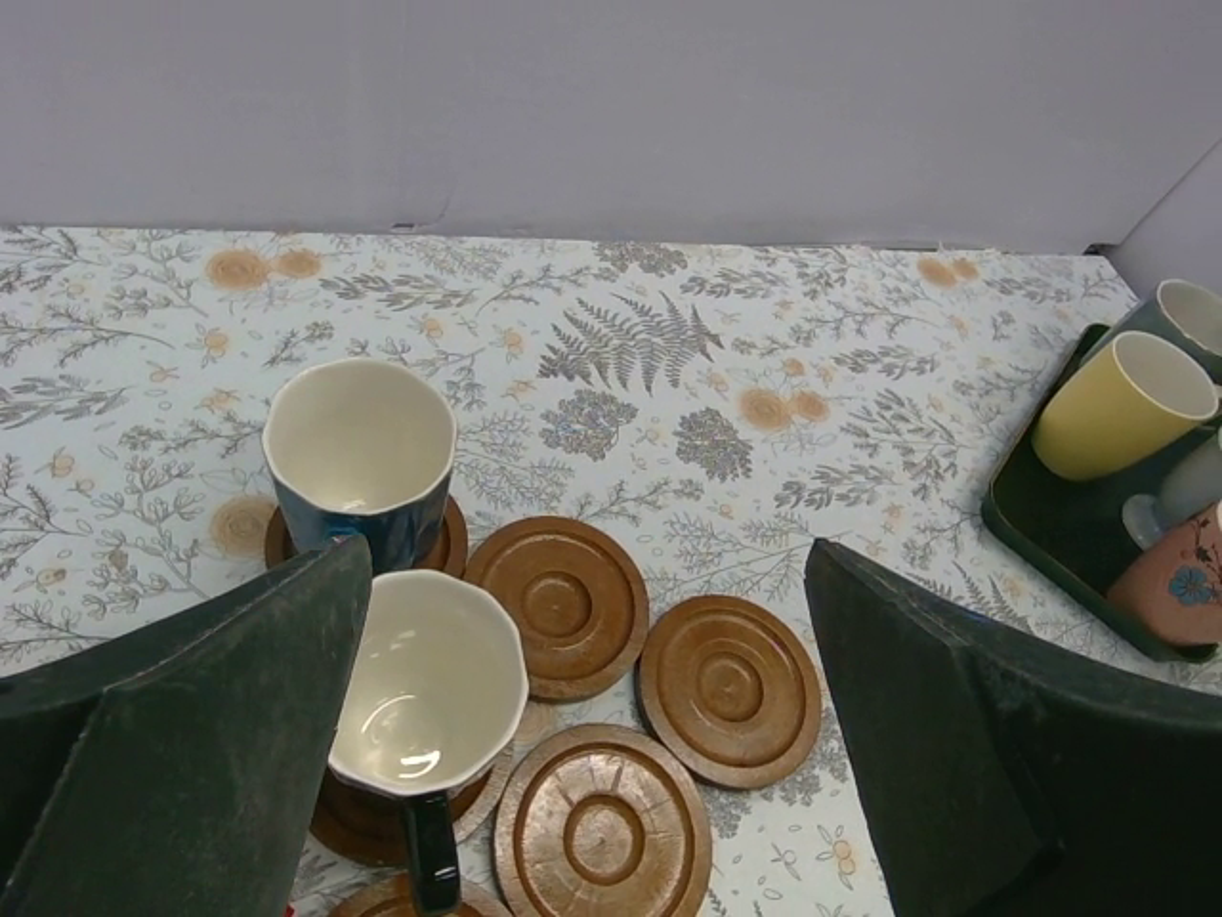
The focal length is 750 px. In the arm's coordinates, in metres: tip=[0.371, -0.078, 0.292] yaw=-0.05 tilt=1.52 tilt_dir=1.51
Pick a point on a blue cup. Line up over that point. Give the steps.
Blue cup: pixel (358, 434)
Where the gripper would land: (489, 760)
Offset right in the picture ~ -0.075 m
Offset up in the picture ~ 0.152 m
Picture right, in the arm's axes = (cos(yaw), sin(yaw)) = (cos(-0.05), sin(-0.05)) = (0.999, -0.050)
Picture up, in the arm's axes = (-sin(yaw), cos(yaw)) = (0.050, 0.999)
Move = offset right * picture right + offset up * picture up = -0.075 * (0.999, -0.050) + 0.152 * (0.050, 0.999) = (-0.067, 0.156) m
New position = tip + move = (0.371, -0.078) + (-0.067, 0.156) = (0.304, 0.078) m
Length of the move = sqrt((-0.067)**2 + 0.156**2) = 0.170 m
Already lined up (within 0.02 m)? 0.170 >= 0.02, so no
